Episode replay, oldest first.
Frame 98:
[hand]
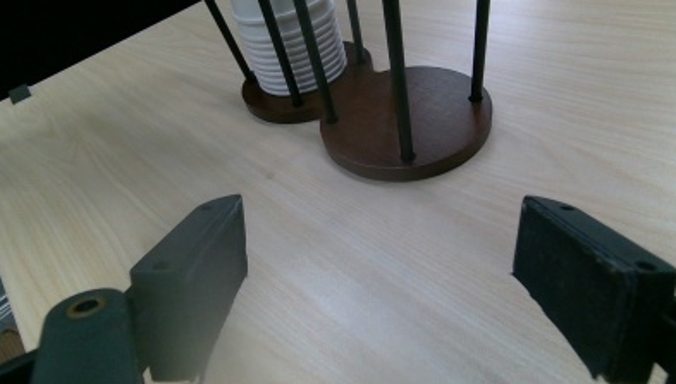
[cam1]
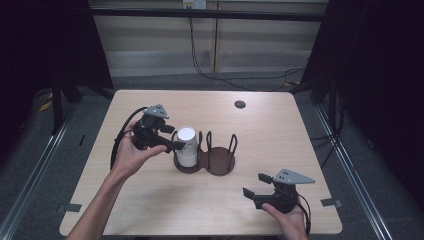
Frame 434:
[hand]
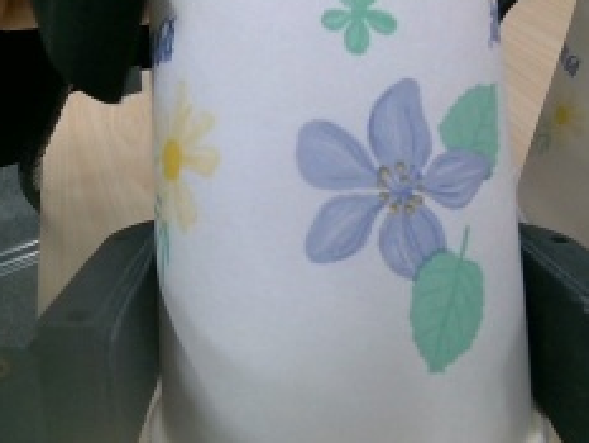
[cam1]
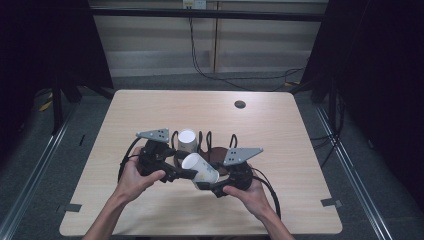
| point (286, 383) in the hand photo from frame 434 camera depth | 60 millimetres |
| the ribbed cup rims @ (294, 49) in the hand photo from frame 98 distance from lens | 251 millimetres |
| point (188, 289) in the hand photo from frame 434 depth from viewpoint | 66 millimetres |
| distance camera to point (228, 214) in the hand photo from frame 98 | 89 millimetres |
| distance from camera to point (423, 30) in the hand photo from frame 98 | 329 millimetres |
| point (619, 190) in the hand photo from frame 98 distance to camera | 173 millimetres |
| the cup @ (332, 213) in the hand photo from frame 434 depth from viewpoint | 59 millimetres |
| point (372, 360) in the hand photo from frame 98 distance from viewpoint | 145 millimetres |
